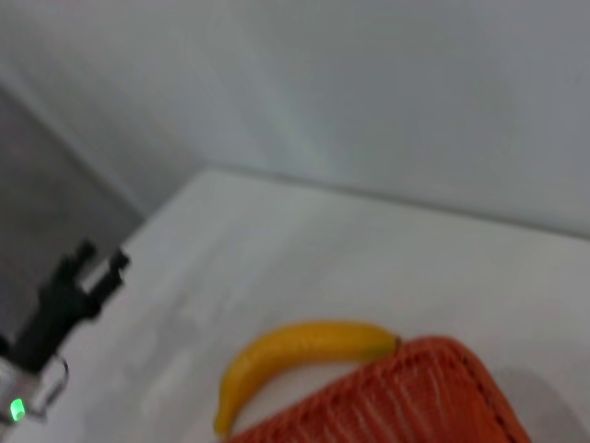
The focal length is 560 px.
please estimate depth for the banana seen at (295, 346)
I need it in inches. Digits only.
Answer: 20.5
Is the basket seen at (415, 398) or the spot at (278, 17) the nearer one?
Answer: basket seen at (415, 398)
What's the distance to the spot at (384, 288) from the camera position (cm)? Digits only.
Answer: 54.4
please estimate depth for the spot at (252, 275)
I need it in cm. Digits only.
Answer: 66.9
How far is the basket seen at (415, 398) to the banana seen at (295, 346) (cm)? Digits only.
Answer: 15.4
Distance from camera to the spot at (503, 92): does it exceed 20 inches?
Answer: No.
